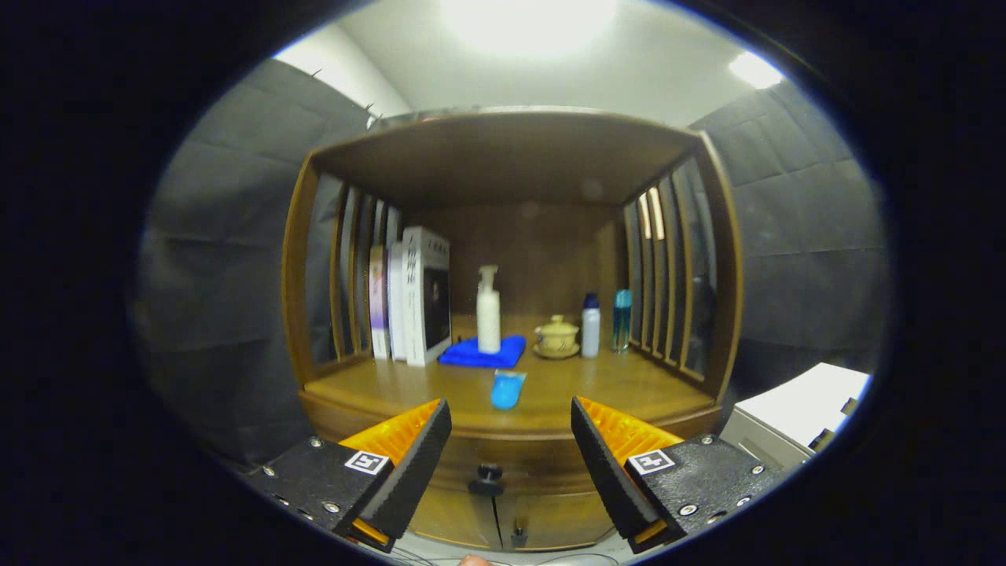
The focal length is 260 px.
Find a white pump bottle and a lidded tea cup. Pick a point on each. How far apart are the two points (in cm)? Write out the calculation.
White pump bottle: pixel (488, 310), depth ≈ 46.8 cm
Lidded tea cup: pixel (557, 336), depth ≈ 44.4 cm
Offset in the image plane ≈ 13.4 cm
Depth offset = 46.8 - 44.4 = 2.4 cm
Distance = √(offset in the image plane² + depth offset²) = √(13.4² + 2.4²) = 13.6 cm
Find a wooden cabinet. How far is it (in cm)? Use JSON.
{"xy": [511, 440], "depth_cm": 21.1}
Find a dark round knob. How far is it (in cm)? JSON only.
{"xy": [488, 474], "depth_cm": 20.5}
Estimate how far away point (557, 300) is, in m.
0.566
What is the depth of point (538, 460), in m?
0.205
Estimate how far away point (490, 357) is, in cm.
42.4
